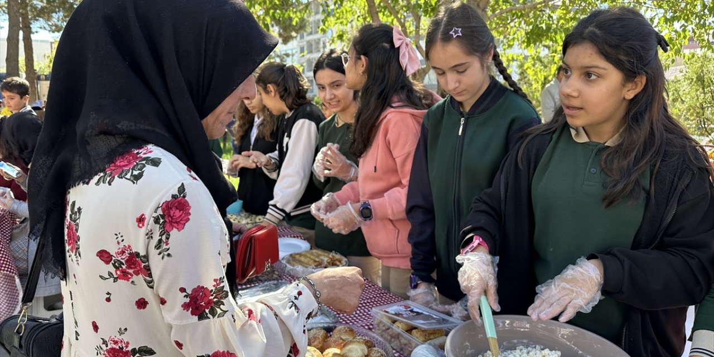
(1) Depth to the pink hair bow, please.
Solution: 8 ft
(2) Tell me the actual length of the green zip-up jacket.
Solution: 2 ft
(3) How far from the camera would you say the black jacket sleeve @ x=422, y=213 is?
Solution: 7 ft
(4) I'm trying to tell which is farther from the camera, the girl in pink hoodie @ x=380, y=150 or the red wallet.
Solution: the girl in pink hoodie
